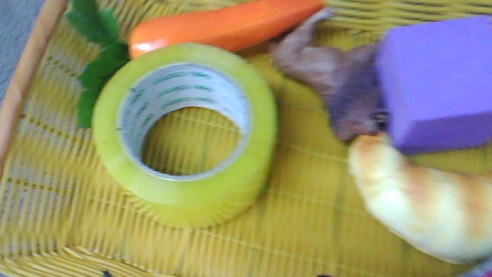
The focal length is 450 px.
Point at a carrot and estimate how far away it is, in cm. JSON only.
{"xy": [237, 27], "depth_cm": 31.6}
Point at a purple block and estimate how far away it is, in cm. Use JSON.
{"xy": [438, 69], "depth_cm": 25.7}
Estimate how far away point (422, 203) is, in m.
0.25
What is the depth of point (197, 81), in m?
0.30
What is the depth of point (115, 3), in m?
0.34
